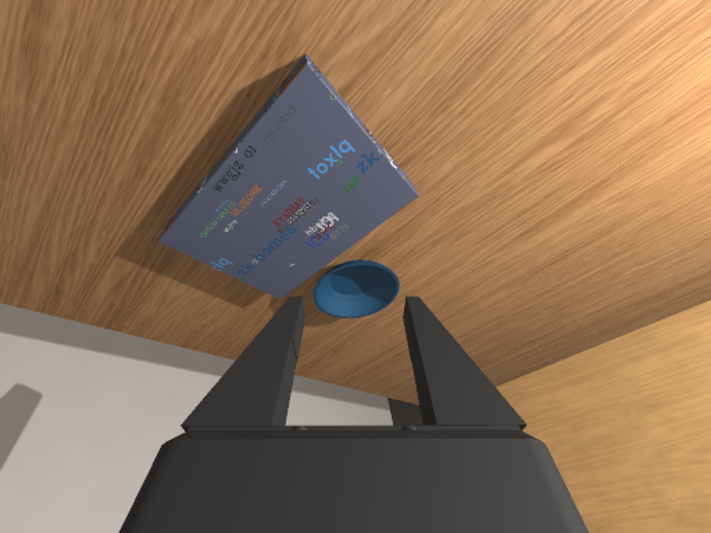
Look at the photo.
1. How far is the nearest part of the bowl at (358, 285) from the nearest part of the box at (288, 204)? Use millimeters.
about 8 millimeters
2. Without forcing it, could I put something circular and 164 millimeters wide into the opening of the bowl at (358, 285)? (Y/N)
N
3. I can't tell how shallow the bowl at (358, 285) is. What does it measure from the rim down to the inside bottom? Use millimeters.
about 23 millimeters
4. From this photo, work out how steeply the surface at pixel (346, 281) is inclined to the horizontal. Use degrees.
about 0 deg
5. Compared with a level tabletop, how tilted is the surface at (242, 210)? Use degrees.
about 0 deg
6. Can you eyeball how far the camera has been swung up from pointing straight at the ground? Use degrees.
about 47 deg
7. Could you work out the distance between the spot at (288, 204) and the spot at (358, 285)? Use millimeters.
about 162 millimeters
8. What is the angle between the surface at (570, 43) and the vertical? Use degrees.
about 90 deg
